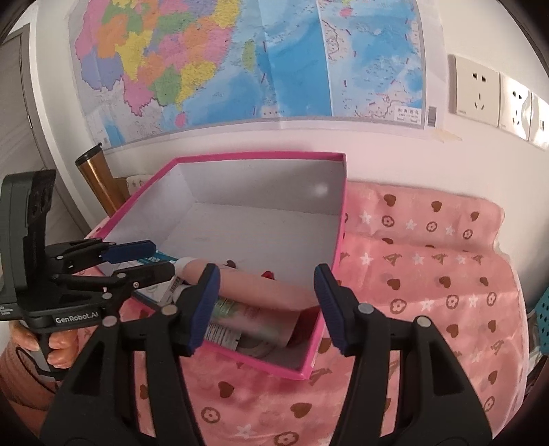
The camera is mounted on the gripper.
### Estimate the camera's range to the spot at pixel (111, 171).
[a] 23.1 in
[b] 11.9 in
a

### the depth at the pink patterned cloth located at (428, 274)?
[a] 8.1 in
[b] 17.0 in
a

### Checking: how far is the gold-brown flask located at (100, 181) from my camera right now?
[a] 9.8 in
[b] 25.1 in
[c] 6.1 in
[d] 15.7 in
d

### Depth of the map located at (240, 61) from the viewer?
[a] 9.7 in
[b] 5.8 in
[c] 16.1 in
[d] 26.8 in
a

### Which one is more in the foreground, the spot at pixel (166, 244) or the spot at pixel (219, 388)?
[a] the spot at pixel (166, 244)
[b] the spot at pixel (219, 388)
b

